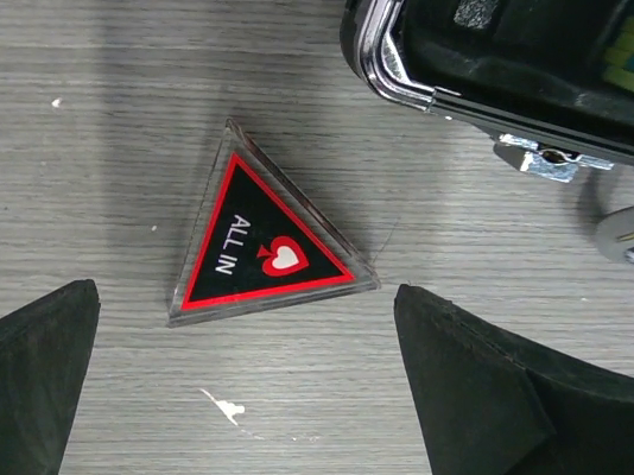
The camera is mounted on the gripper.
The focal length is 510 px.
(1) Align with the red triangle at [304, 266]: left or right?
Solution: I'd say right.
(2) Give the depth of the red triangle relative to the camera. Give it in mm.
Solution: I'd estimate 159 millimetres.
